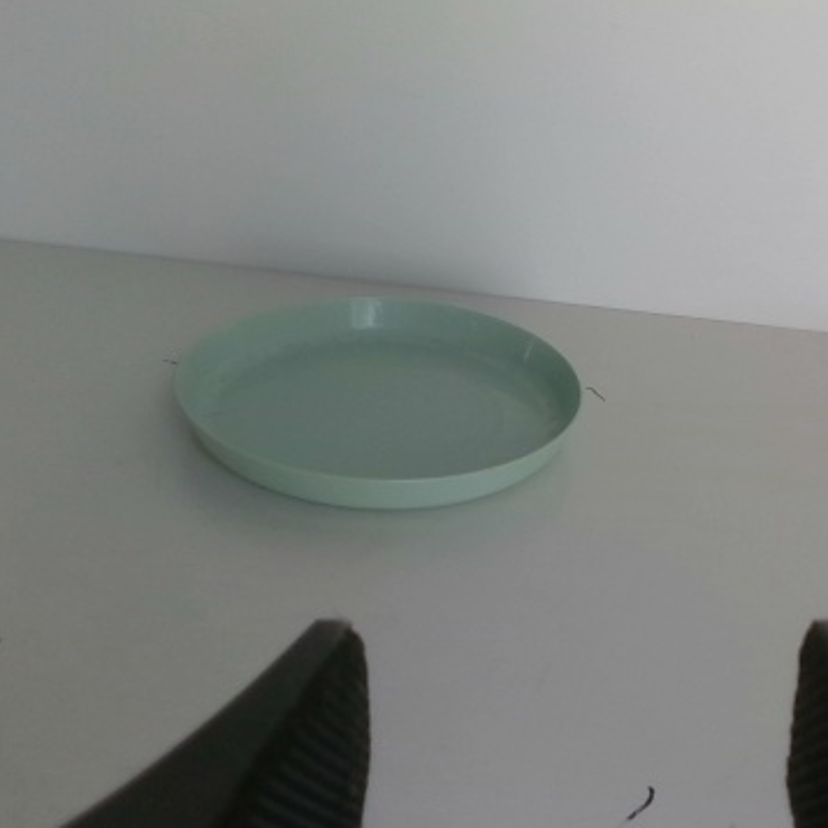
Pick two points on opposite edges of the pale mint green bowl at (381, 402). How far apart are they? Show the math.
Real size ~ 17.9 cm
Edge pixels: (179, 402), (578, 402)
Size in pixels = 578 - 179 = 399 px
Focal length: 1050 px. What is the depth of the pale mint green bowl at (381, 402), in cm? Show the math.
Depth = focal length * real size / size in pixels = 1050 * 17.9 / 399 = 47.1 cm
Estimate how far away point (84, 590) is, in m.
0.36
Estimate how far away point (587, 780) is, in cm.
31.0
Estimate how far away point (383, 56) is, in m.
0.58
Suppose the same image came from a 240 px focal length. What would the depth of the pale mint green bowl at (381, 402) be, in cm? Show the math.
Depth = focal length * real size / size in pixels = 240 * 17.9 / 399 = 10.8 cm
